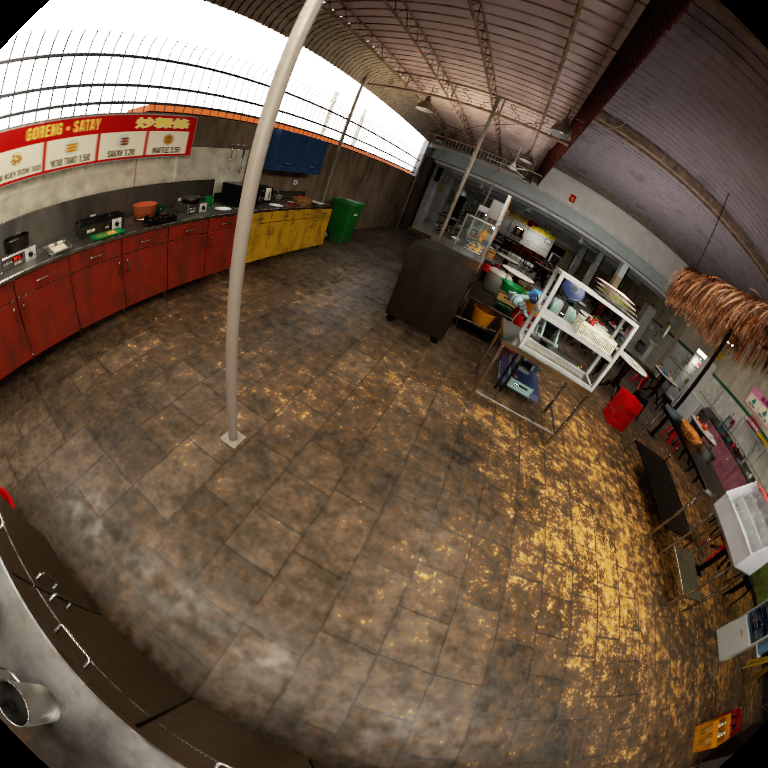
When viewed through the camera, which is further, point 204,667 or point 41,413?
point 41,413

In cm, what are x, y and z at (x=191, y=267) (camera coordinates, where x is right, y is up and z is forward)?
(-198.7, 120.3, 258.0)

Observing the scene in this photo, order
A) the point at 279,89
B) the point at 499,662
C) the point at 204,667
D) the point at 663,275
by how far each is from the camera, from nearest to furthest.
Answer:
the point at 279,89 < the point at 204,667 < the point at 499,662 < the point at 663,275

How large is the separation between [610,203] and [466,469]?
32.897ft

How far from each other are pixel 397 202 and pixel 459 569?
31.779 ft

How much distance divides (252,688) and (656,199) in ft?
30.029

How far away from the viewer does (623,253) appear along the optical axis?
7026 mm

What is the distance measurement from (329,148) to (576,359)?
238.41 inches

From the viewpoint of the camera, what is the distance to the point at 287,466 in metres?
1.689

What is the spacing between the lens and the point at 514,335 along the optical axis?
8.285 feet

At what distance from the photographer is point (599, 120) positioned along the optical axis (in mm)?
2569

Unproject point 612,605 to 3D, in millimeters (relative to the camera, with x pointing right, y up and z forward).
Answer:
(1730, -1677, 1425)

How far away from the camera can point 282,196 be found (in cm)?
399.5

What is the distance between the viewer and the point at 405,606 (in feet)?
4.126

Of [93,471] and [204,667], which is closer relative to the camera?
[204,667]

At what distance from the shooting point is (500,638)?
1.191 m

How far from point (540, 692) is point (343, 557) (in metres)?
1.441

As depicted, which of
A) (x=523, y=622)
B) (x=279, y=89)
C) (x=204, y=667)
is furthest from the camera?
(x=523, y=622)

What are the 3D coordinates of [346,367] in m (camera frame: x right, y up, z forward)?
(-0.319, 0.140, 2.592)

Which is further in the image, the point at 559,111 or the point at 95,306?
the point at 559,111

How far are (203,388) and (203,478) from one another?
2.360ft

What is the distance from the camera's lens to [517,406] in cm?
304.7

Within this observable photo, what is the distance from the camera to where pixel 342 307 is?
11.237 feet
